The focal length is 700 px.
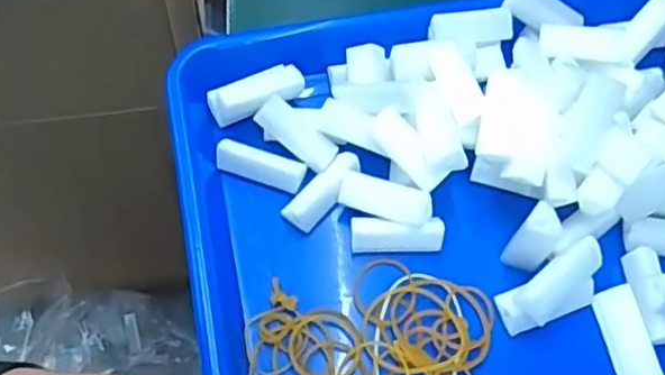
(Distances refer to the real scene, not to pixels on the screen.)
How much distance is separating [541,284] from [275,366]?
13.1cm

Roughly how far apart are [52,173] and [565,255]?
54.9 centimetres

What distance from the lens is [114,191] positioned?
0.764 meters

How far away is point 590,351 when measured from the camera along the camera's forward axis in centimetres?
33.7

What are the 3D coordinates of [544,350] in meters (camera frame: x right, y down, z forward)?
(0.102, 0.079, 0.337)

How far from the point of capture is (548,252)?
34.3cm

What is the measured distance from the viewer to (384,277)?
350mm

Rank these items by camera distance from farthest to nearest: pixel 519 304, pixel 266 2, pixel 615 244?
1. pixel 266 2
2. pixel 615 244
3. pixel 519 304

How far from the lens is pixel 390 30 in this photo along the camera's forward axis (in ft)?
1.281

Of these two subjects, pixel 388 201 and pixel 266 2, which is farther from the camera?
pixel 266 2

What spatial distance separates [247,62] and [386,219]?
0.120 metres

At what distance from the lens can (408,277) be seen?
0.346 meters

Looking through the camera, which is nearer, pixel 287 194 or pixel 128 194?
pixel 287 194

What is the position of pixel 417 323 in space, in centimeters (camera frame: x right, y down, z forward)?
(4.0, 6.5, 33.5)

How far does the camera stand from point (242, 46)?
1.271ft

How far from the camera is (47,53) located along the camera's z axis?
0.578 meters

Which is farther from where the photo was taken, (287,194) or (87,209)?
(87,209)

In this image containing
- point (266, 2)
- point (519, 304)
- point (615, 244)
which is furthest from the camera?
point (266, 2)

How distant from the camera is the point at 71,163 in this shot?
2.318 feet

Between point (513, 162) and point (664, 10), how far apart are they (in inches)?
6.02

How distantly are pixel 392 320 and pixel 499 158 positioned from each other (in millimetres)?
94

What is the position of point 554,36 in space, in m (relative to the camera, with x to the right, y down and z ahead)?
(0.123, -0.083, 0.387)

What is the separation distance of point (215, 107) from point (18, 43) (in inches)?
10.56
